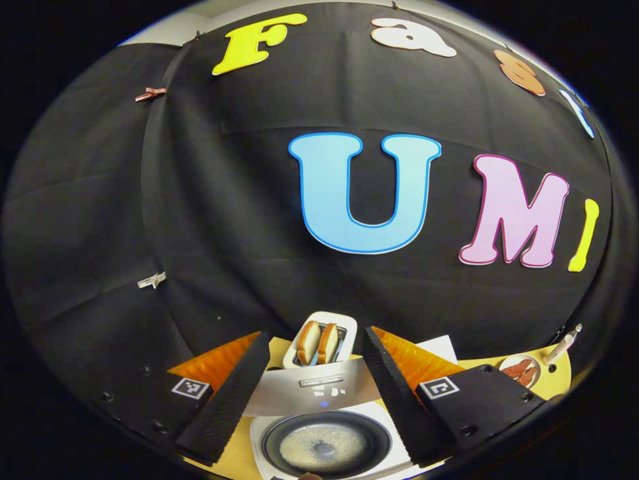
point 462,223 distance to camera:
41cm
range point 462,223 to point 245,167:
55cm
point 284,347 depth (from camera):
56cm
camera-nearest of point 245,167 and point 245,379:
Point 245,379
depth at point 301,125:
43cm
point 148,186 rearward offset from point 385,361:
38cm
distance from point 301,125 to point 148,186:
50cm
